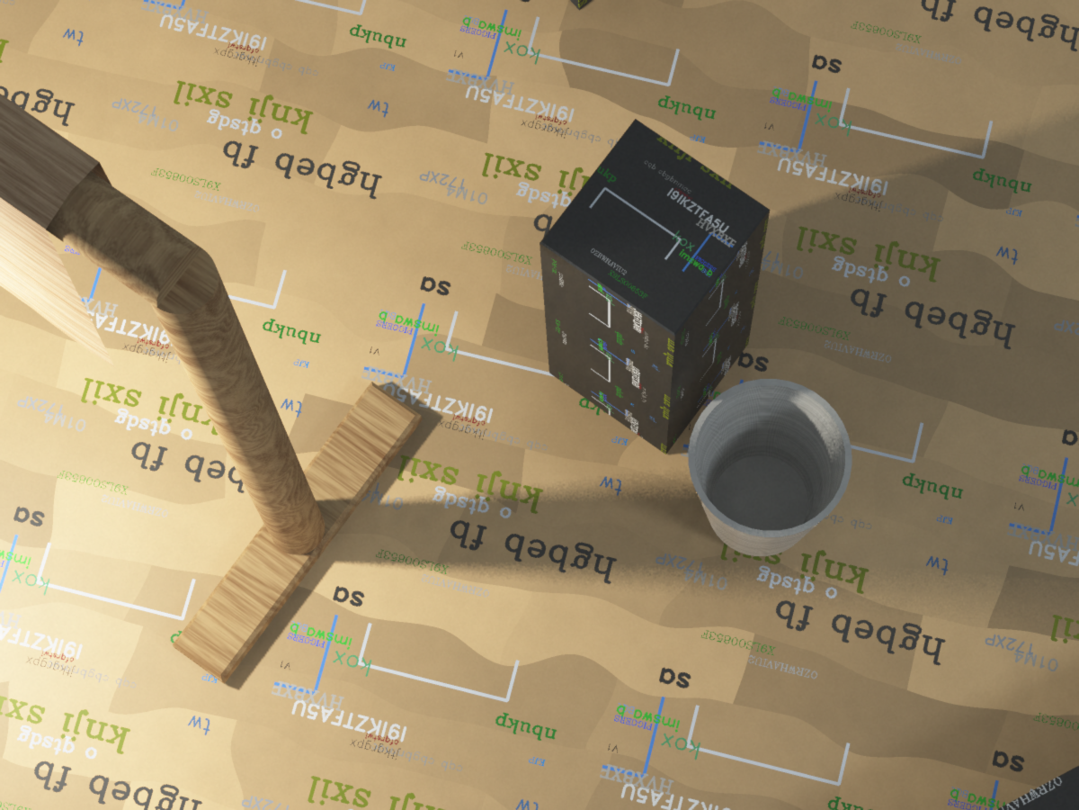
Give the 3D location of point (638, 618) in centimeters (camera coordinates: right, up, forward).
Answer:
(4.8, -10.2, 136.3)

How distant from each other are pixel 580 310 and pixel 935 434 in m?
0.224

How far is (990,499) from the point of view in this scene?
1374 millimetres

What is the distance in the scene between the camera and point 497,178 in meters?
1.424

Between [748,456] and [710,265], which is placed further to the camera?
[748,456]

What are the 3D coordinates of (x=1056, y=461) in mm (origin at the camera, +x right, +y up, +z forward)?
(251, -27, 1378)

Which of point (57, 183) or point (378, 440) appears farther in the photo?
point (378, 440)

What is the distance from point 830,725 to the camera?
1.347m

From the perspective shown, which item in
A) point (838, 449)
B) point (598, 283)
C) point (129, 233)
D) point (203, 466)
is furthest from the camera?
point (203, 466)

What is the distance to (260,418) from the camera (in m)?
1.140

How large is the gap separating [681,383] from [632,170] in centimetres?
12.0

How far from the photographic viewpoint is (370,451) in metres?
1.376

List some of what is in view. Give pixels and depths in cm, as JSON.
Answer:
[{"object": "cup", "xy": [768, 463], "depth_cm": 137.7}]

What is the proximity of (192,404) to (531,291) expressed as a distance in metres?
0.176

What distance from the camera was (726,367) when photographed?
1.383 m

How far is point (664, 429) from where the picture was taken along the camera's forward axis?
4.402ft

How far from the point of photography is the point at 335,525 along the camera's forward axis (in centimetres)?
136.7

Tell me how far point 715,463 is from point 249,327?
24.3 cm
